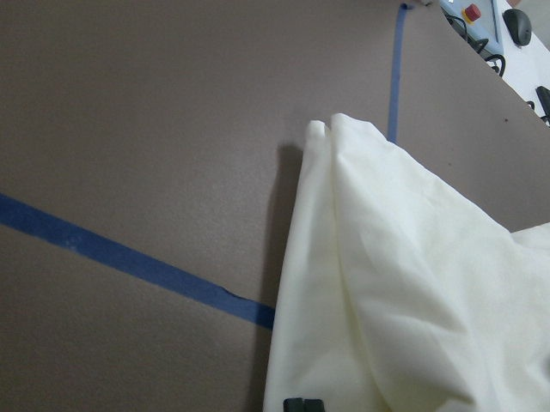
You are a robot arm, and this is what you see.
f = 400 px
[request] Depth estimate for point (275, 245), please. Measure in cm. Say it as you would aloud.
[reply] Twenty-one centimetres
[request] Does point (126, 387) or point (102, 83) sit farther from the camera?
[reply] Point (102, 83)
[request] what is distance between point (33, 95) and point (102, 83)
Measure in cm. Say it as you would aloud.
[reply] Three centimetres
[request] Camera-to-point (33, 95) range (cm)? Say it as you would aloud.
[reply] Sixteen centimetres
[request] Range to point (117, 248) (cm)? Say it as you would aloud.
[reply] Sixteen centimetres
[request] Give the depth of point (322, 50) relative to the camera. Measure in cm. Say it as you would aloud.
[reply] Twenty-nine centimetres
